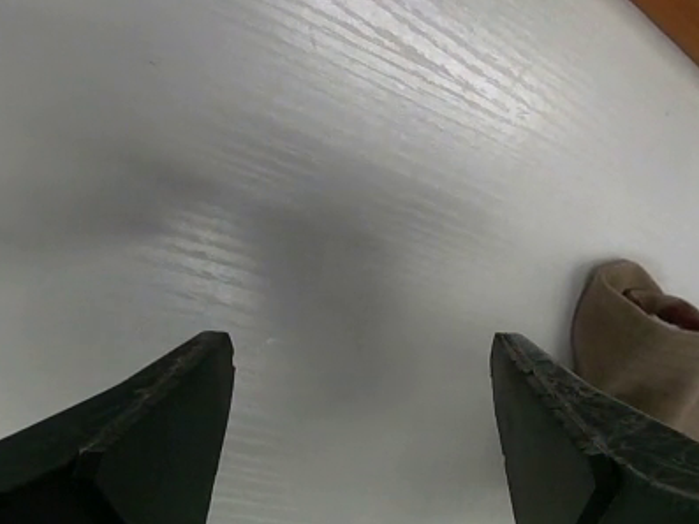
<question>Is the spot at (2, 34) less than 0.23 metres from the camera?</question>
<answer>Yes.</answer>
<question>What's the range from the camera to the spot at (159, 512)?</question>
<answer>About 0.106 metres.</answer>
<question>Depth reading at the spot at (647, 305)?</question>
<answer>About 0.235 metres.</answer>
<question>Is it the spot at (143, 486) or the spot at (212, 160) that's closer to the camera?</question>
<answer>The spot at (143, 486).</answer>
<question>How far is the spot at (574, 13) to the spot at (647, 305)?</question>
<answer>About 0.103 metres.</answer>
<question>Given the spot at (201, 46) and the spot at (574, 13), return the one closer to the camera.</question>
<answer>The spot at (201, 46).</answer>
